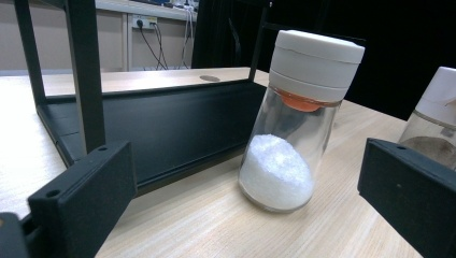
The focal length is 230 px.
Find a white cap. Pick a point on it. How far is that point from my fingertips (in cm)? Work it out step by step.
Where the fingertips would meet: at (247, 144), depth ≈ 11.4 cm
White cap: at (315, 61), depth ≈ 16.5 cm
Forward = object depth - fingertip depth = 16.5 - 11.4 = 5.1 cm
Right of the fingertips ≈ 5.3 cm
Down from the fingertips ≈ -5.5 cm
Total distance = √(forward² + right² + down²) = √(5.1² + 5.3² + (-5.5)²) = 9.2 cm
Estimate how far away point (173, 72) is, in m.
0.640
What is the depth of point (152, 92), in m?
0.436
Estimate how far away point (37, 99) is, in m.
0.297
